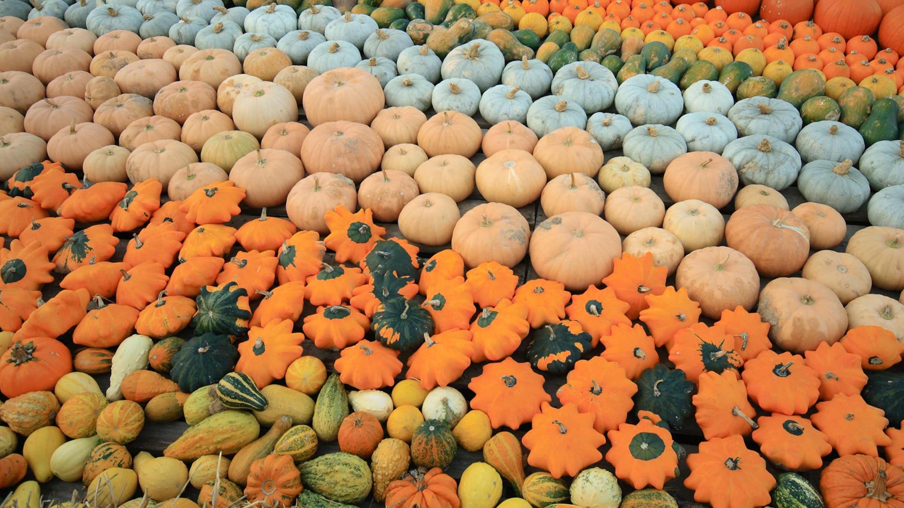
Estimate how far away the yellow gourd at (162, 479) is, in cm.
239.3
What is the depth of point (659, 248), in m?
3.250
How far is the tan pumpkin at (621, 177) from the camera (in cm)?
373.4
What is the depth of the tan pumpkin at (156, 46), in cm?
503.5
